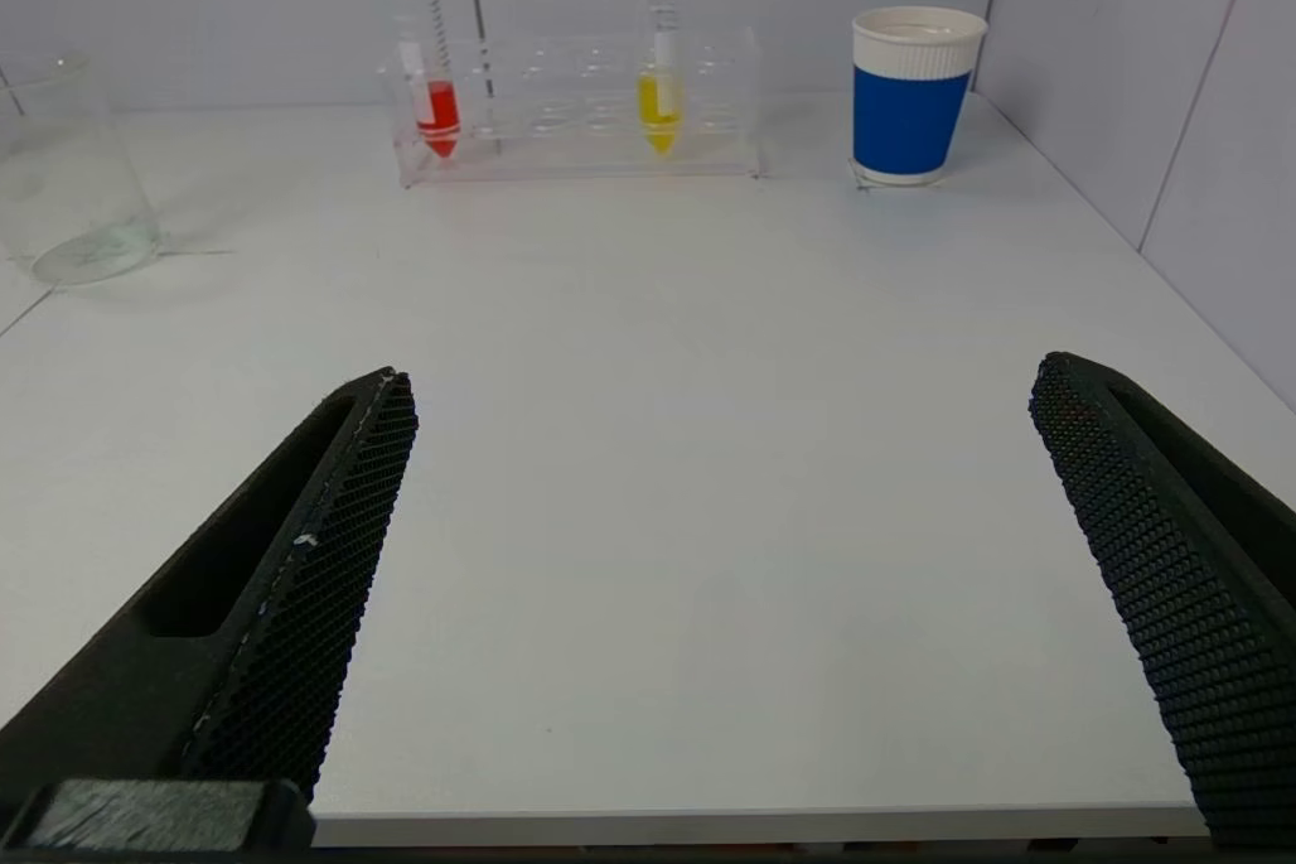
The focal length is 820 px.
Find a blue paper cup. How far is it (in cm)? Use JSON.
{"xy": [914, 39], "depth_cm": 45.6}
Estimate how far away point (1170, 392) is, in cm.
34.7
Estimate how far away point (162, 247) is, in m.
0.478
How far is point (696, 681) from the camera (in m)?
0.241
